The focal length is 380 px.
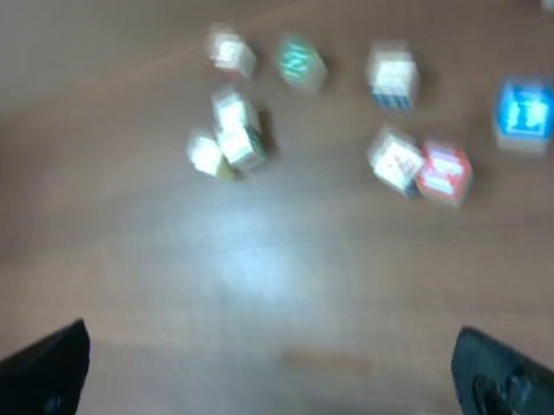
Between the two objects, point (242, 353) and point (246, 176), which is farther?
point (246, 176)

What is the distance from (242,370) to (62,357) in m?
0.310

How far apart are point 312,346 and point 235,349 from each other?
0.083 metres

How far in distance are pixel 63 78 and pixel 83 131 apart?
0.091 meters

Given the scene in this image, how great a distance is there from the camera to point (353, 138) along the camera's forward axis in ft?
1.184

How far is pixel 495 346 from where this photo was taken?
0.080m

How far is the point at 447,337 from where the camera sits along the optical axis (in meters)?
0.289

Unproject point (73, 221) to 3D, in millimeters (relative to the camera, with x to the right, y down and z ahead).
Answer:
(-296, 20, 543)

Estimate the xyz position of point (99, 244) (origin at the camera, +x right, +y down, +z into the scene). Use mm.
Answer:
(-240, 50, 505)

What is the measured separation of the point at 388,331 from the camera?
0.311 m

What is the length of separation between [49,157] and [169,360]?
0.410 metres

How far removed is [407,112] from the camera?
1.118ft

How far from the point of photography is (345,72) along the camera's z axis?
38.0 centimetres

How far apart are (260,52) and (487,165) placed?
275mm

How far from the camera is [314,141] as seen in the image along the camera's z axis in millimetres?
380

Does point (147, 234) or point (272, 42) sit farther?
point (147, 234)

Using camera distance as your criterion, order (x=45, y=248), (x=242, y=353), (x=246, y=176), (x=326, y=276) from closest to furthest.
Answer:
(x=326, y=276), (x=242, y=353), (x=246, y=176), (x=45, y=248)

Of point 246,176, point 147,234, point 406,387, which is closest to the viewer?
point 406,387

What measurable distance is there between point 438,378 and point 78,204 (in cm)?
50.6

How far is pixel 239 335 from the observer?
376 mm

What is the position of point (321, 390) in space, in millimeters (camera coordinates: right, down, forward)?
(39, 158, 326)

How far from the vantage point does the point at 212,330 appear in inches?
15.43

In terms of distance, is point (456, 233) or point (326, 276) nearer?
point (456, 233)
